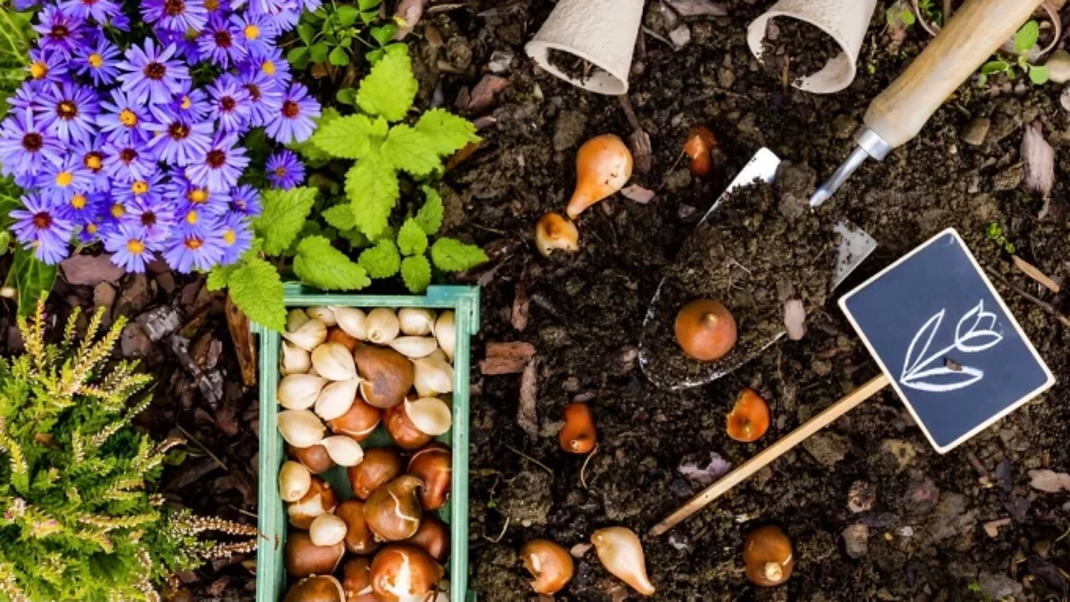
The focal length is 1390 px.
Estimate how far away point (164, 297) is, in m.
0.802
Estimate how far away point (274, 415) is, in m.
0.727
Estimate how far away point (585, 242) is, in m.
0.783
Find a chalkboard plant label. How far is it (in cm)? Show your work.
Pixel: (946, 341)
Endpoints: (893, 264), (1001, 417)
Size in the image = √((1001 − 893)² + (417 − 264)²) = 187 px
True size ≈ 10.0 cm
Distance from the camera = focal length × true size / size in the image = 1390 × 10.0 / 187 = 74.3 cm
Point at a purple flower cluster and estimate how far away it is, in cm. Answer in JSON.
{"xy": [146, 95], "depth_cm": 62.2}
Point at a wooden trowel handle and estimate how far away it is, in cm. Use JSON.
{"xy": [967, 41], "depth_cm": 70.4}
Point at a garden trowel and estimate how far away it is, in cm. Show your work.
Pixel: (743, 352)
Endpoints: (649, 378), (844, 220)
Size in the image = √((844 − 649)² + (378 − 220)²) = 251 px
True size ≈ 13.8 cm
Distance from the camera = focal length × true size / size in the image = 1390 × 13.8 / 251 = 76.4 cm
